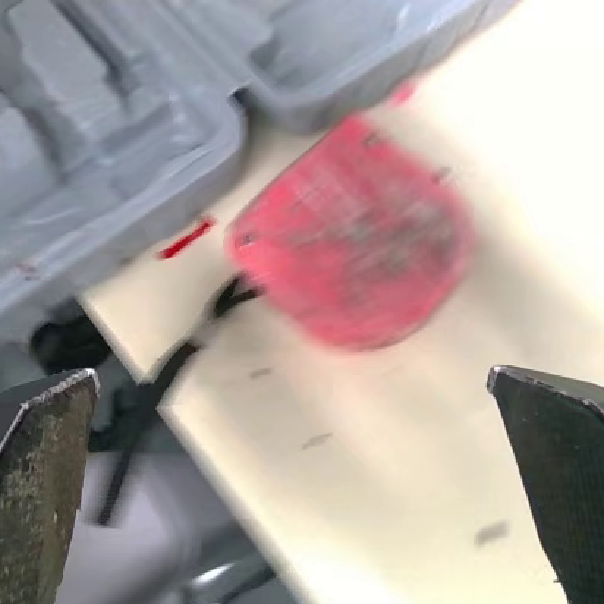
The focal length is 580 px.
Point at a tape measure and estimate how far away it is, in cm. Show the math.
Location: (355, 244)
Edge pixels: (284, 170), (434, 310)
Size in the image = sqrt((434 - 284)^2 + (310 - 170)^2) = 205 px
True size: about 5.8 cm
Distance = focal length * true size / size in the image = 580 * 5.8 / 205 = 16.4 cm
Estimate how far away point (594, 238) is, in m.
0.167
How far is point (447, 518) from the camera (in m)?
0.145
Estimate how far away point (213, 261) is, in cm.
17.8
